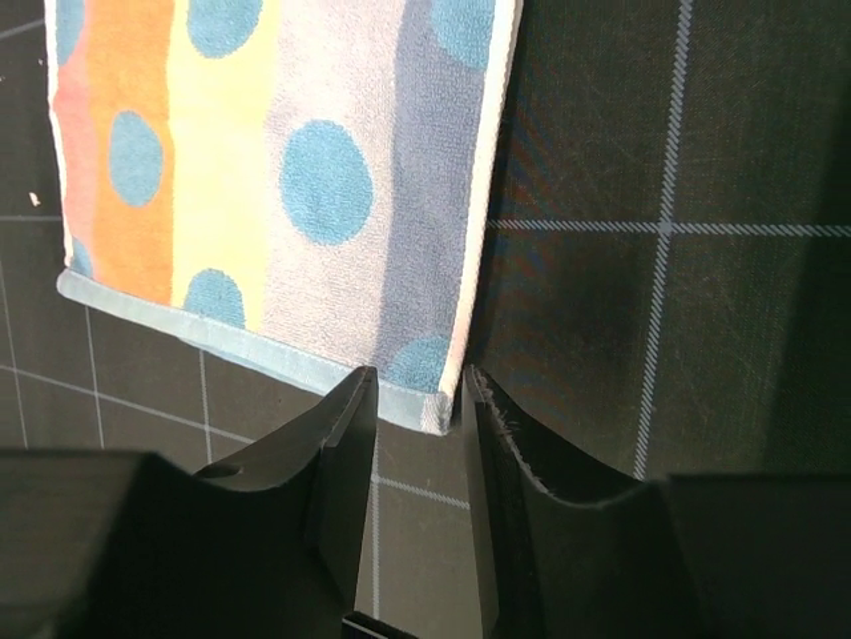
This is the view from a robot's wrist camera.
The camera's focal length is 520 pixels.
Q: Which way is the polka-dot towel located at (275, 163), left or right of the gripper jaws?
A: left
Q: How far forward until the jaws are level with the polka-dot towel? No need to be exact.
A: about 106 millimeters
